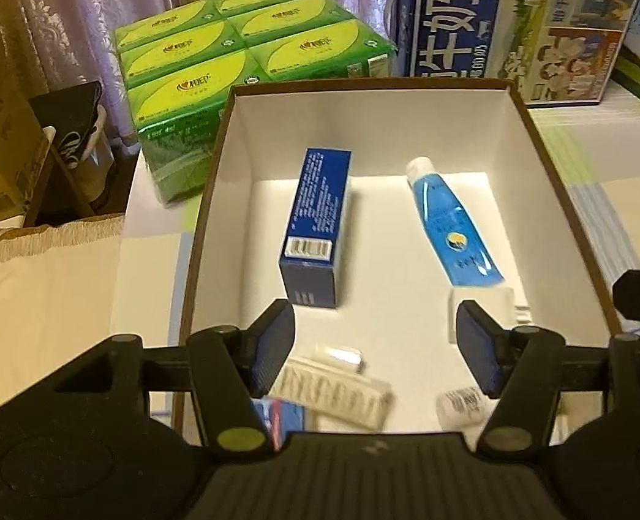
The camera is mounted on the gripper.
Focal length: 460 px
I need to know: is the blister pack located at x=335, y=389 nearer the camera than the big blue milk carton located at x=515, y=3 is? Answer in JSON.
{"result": true}
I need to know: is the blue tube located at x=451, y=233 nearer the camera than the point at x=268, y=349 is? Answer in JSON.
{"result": false}
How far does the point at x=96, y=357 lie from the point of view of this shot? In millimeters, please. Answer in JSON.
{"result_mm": 91}
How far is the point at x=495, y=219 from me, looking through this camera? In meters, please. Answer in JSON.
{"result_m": 0.415}
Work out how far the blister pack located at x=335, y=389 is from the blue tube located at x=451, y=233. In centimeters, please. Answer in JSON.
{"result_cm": 18.3}
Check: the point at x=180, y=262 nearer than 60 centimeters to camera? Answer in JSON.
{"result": true}
